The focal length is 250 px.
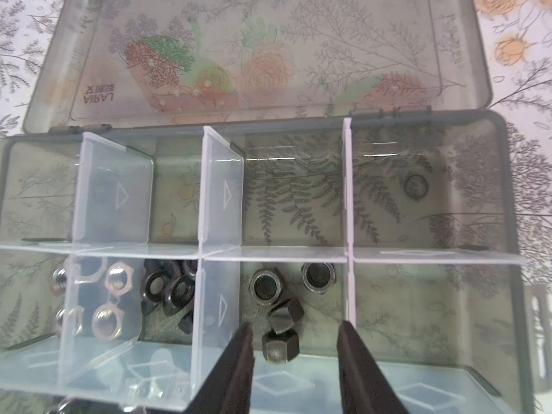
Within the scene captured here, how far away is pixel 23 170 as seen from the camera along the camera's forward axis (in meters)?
0.184

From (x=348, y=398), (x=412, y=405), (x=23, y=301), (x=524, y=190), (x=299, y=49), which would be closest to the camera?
(x=348, y=398)

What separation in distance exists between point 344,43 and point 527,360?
20.1 centimetres

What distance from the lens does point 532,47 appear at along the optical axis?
151mm

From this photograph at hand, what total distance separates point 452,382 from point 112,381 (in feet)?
0.595

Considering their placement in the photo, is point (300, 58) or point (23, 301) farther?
point (23, 301)

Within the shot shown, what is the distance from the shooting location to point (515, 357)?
106mm

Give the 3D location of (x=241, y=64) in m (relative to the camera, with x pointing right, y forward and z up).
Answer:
(-0.027, 0.196, 0.106)

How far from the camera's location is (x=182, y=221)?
0.639 ft

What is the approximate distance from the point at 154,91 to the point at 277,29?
111mm

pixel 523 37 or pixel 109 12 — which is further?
pixel 109 12

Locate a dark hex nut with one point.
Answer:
(280,347)

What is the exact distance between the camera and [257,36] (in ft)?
0.640

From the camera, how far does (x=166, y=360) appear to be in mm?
164

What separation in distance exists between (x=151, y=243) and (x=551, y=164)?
27.7cm

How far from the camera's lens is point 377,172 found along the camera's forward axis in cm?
16.5

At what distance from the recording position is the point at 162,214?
19.8cm

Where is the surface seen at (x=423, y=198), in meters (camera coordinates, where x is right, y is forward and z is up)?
(0.097, 0.158, 0.006)
